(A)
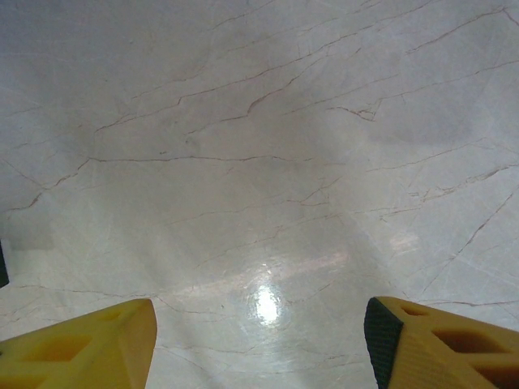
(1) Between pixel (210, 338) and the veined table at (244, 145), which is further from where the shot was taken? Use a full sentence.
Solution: Comparing the veined table at (244, 145) with pixel (210, 338), the object at greater depth is pixel (210, 338).
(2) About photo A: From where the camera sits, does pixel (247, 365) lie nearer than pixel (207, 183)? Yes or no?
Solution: no
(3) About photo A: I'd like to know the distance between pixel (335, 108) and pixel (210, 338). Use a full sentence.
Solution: The vector from pixel (335, 108) to pixel (210, 338) has a length of 14.7 cm.
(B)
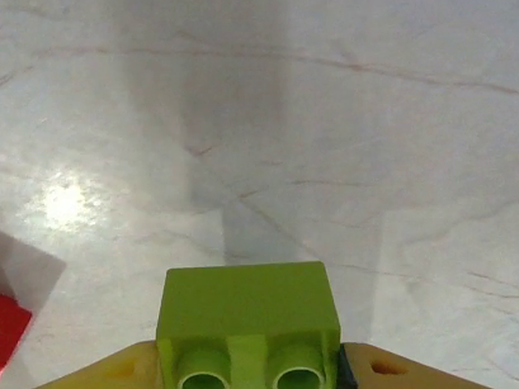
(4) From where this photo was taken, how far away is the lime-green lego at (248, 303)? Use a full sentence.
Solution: The camera is separated from the lime-green lego at (248, 303) by 8.8 cm.
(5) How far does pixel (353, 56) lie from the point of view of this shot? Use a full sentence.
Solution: Relative to the camera, pixel (353, 56) sits at a depth of 10.6 cm.
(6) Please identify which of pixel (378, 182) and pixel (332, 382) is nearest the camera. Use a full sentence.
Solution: Between pixel (378, 182) and pixel (332, 382), the one closer to the camera is pixel (332, 382).
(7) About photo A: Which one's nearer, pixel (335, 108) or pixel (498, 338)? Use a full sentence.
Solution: In the depth comparison of pixel (335, 108) and pixel (498, 338), the closer one is pixel (498, 338).
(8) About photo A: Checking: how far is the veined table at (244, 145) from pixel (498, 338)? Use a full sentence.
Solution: The Euclidean distance from the veined table at (244, 145) to pixel (498, 338) measures 12.0 cm.
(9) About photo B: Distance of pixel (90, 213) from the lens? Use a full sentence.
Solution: The depth of pixel (90, 213) is 12.0 cm.
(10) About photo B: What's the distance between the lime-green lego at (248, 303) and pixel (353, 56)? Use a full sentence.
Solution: The distance from the lime-green lego at (248, 303) to pixel (353, 56) is 5.6 cm.
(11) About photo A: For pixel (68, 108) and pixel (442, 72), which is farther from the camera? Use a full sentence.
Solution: Out of pixel (68, 108) and pixel (442, 72), the one further from the camera is pixel (68, 108).
